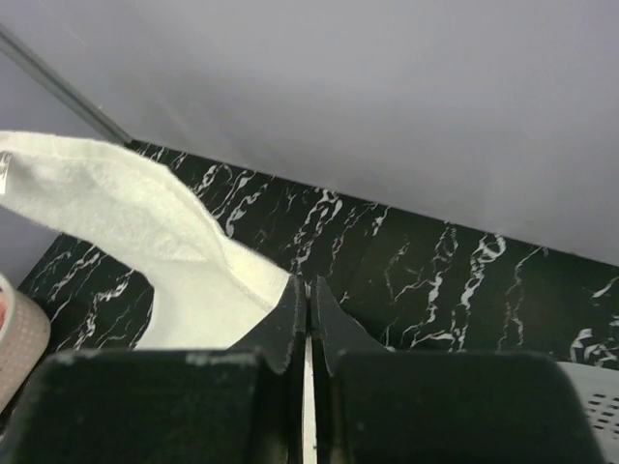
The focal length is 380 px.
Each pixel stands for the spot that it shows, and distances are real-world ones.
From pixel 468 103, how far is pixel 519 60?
52 mm

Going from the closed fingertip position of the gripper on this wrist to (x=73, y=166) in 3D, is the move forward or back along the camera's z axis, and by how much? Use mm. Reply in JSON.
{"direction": "forward", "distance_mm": 100}

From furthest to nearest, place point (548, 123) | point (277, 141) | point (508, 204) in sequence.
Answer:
point (277, 141) > point (508, 204) > point (548, 123)

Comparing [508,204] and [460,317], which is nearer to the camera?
[508,204]

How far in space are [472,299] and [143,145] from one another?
68.1cm

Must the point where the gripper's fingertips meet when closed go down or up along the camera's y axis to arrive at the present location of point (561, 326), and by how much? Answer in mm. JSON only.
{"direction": "down", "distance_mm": 65}

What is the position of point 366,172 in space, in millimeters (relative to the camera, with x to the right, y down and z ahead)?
(62, -74, 444)

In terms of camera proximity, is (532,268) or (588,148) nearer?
(588,148)

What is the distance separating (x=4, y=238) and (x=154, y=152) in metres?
0.315

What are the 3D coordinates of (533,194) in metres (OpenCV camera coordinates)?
(0.196, -0.037, 0.334)

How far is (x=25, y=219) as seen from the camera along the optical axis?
71.4 centimetres

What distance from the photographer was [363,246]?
1.544ft

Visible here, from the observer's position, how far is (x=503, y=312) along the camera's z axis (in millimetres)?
376

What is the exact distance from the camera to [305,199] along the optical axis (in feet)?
1.776

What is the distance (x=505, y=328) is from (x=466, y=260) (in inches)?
3.19

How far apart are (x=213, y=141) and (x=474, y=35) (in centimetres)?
44.0

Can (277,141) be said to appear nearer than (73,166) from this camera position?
No

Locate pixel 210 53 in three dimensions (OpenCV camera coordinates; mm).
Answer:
(-106, -187, 386)

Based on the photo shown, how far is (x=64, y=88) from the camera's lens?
27.03 inches

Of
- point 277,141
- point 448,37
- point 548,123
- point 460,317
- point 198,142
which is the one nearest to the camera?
point 448,37

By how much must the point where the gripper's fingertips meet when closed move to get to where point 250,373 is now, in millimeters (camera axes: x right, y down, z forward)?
(-4, -7, -114)

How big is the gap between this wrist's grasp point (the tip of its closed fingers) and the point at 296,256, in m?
0.351

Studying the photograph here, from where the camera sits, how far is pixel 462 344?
0.376 metres

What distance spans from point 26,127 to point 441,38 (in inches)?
29.30

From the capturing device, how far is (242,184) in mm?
603

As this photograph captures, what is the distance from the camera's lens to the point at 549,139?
27.2cm

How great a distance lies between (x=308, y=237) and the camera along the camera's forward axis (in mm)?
507
